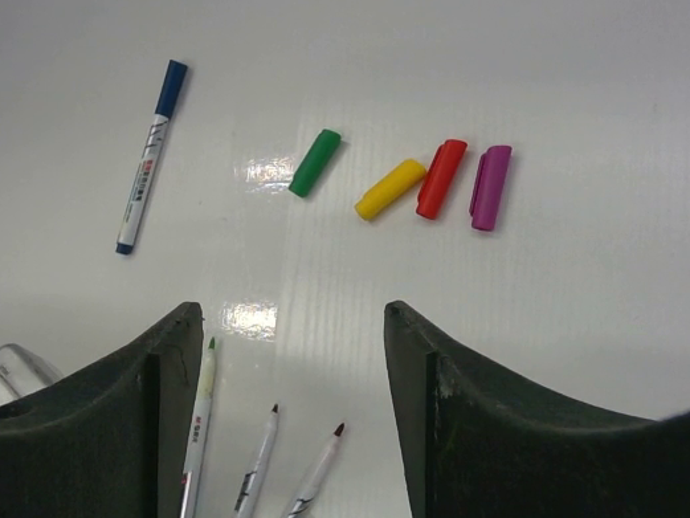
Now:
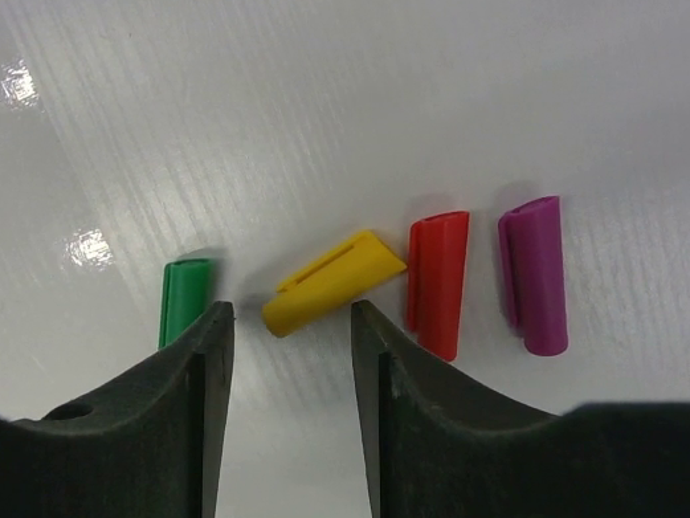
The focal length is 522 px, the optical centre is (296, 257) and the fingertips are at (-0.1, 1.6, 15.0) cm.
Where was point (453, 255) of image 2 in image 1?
[450, 164]
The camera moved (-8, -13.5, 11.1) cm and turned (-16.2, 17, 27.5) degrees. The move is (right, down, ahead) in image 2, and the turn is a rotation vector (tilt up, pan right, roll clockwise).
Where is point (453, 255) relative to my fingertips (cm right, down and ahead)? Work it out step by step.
Match in image 1: (450, 164)
Lens distortion: small
With the camera's turn undone = (450, 164) rotated by (16.2, -17, -27.5) degrees = (202, -21)
Parallax in y = -21 - 255 = -276 px
Pixels from centre = -21 - 257 = -278 px
Depth = (focal length × move down - pixels from centre × move ahead) / parallax = (522 × (-13.5) - (-278) × 11.1) / (-276) = (-7047 - (-3085.8)) / (-276) = -3961.2 / (-276) = 14.4 cm
Right of the camera = (x - centre x) × depth / focal length = (453 - 296) × 14.4 / 522 = 4.3 cm
Down from the camera = (y - centre y) × depth / focal length = (255 - 257) × 14.4 / 522 = -0.1 cm
Offset = (right, down, depth) - fingertips = (4.3, -0.1, 14.4) - (-0.1, 1.6, 15.0) = (4.4, -1.7, -0.6) cm
If I closed now, would that point be between the fingertips? maybe
